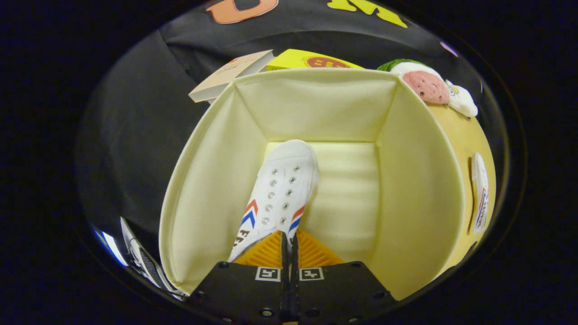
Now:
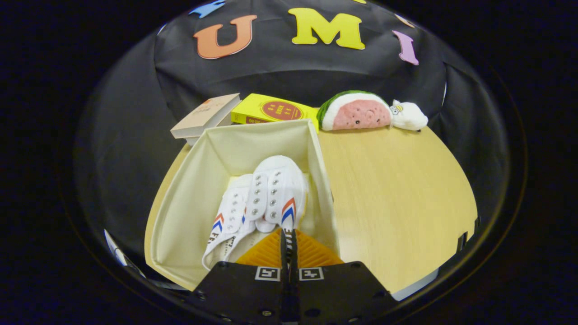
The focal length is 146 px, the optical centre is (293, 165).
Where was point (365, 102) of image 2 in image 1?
[429, 75]
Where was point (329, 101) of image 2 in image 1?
[389, 65]
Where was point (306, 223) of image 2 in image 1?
[369, 219]
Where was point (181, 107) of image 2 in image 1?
[203, 72]
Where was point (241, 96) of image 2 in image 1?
[275, 53]
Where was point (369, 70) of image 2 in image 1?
[416, 45]
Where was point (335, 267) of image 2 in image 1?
on the gripper
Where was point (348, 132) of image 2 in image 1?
hidden
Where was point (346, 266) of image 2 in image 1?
on the gripper
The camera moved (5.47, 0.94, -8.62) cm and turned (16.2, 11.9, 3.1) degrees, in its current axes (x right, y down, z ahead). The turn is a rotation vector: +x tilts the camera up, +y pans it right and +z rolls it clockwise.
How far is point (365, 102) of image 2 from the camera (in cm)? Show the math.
Same point in image 1: (429, 75)
Lens distortion: too large to triangulate
Estimated depth: about 38.0 cm
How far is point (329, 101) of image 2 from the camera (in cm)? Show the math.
Same point in image 1: (389, 65)
Lens distortion: too large to triangulate
Estimated depth: about 41.2 cm
